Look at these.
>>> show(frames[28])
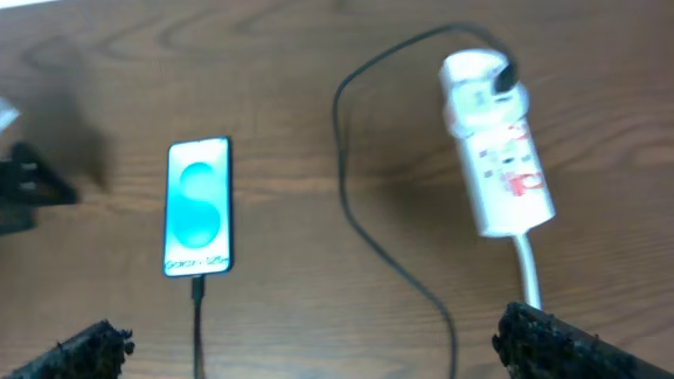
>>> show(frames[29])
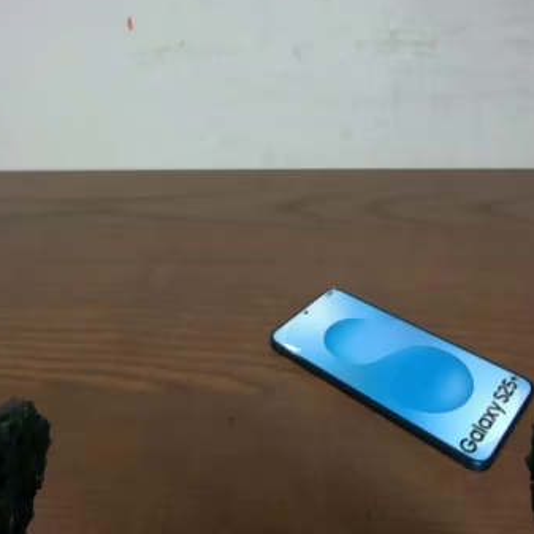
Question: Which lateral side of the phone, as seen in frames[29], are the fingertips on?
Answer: left

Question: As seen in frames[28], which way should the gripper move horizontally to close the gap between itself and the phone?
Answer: left

